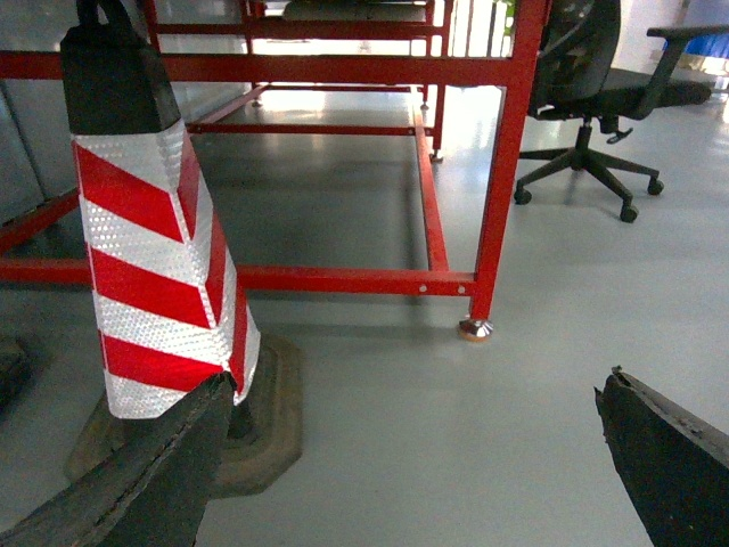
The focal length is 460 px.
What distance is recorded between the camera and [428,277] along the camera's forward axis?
38.31 inches

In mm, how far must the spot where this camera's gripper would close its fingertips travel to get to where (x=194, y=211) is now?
589

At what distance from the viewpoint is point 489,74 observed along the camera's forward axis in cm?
72.8

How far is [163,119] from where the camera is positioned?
0.556 meters

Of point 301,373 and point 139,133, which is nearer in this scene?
point 139,133

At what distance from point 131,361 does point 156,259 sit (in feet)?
0.545

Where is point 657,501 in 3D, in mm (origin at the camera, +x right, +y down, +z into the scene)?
(51, 39, 81)

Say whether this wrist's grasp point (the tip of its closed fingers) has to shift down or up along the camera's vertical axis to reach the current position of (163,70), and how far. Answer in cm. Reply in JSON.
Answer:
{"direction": "up", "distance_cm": 29.3}

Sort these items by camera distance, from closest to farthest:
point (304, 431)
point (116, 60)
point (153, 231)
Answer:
point (116, 60) < point (153, 231) < point (304, 431)

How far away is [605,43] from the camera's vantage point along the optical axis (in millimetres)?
1389

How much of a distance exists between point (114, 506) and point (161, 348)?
0.643 metres

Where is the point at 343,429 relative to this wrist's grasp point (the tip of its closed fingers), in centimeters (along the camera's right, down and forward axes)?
(-5.8, 23.1, 70.7)

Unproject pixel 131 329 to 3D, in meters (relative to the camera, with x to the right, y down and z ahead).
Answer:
(-0.333, 0.062, 0.636)

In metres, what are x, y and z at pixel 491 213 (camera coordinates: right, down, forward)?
(0.229, -0.137, 0.873)

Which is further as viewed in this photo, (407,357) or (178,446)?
(407,357)

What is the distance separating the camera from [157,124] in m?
0.546

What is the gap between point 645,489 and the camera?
8.4cm

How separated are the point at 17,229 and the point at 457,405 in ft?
3.887

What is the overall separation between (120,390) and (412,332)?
1.953ft

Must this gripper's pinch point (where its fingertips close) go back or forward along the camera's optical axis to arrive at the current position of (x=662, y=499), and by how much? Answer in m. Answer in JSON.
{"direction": "back", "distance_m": 0.021}

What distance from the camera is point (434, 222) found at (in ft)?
3.975

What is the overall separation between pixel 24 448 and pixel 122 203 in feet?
1.664

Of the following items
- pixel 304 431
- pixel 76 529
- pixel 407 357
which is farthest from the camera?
pixel 407 357

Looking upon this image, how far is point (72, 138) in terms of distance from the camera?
1.766 ft

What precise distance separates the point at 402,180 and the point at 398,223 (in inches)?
18.02

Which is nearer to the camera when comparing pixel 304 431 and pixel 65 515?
pixel 65 515

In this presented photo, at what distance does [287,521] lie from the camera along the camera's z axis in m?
0.666
